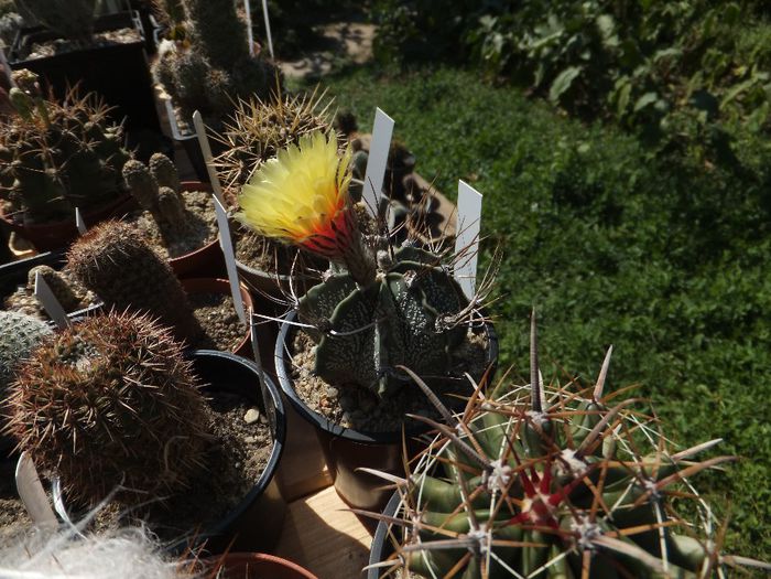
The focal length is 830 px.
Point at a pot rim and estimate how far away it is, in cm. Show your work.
Position in the image: (328, 422)
Endpoints: (282, 389), (496, 363)
Apparent size = √((496 - 282)² + (389 - 363)²) = 216 px
Actual size ≈ 10.5 cm
Depth = focal length × actual size / apparent size = 830 × 10.5 / 216 = 40.3 cm
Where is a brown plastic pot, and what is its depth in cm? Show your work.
Position in the image: (357, 441)
Endpoints: (273, 360), (403, 474)
Apparent size = √((403 - 273)² + (474 - 360)²) = 173 px
Actual size ≈ 8.5 cm
Depth = focal length × actual size / apparent size = 830 × 8.5 / 173 = 40.8 cm
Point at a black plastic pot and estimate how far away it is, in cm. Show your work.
Position in the image: (265, 491)
Endpoints: (239, 356), (241, 548)
Apparent size = √((241 - 239)² + (548 - 356)²) = 192 px
Actual size ≈ 9.1 cm
Depth = focal length × actual size / apparent size = 830 × 9.1 / 192 = 39.3 cm
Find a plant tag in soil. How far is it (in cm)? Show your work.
Position in the image: (229, 258)
Endpoints: (216, 195), (242, 323)
Apparent size = √((242 - 216)² + (323 - 195)²) = 131 px
Actual size ≈ 6.2 cm
Depth = focal length × actual size / apparent size = 830 × 6.2 / 131 = 39.3 cm
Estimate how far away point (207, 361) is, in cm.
43.7
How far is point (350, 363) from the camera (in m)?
0.394
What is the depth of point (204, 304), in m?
0.524
